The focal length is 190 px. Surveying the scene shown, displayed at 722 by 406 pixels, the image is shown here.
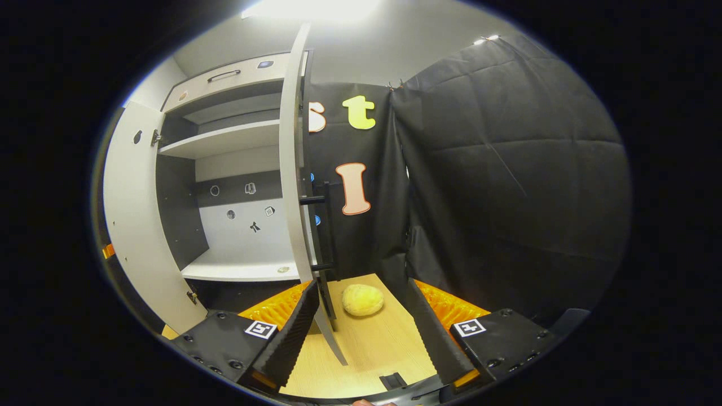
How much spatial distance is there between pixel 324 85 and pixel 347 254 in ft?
3.93

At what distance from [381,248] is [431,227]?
356 mm

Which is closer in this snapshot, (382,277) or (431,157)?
(431,157)

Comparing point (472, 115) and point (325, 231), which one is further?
point (325, 231)

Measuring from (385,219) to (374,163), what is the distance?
1.239ft

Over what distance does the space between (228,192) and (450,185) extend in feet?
2.91

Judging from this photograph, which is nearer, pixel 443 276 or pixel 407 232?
pixel 443 276

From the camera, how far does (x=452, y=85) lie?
54.8 cm

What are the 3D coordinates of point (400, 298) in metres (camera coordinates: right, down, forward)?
(0.256, 0.694, 1.064)

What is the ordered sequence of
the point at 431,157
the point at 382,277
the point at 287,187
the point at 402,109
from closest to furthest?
the point at 287,187, the point at 431,157, the point at 402,109, the point at 382,277

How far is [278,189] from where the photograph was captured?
0.58 meters

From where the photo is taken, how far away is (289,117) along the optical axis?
0.14m

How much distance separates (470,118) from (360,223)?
82.8 centimetres

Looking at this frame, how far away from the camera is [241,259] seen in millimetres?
537

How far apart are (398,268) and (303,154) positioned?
987 mm

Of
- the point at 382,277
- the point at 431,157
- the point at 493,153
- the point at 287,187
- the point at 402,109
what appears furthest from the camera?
the point at 382,277

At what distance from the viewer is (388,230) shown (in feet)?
3.55

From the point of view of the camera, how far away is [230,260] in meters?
0.52

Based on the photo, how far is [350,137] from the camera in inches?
37.64

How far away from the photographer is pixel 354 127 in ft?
3.15

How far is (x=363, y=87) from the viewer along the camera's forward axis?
38.03 inches

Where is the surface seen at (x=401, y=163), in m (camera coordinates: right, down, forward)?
(0.231, -0.291, 1.025)

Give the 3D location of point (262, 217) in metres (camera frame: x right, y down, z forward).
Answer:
(-0.353, 0.041, 0.573)
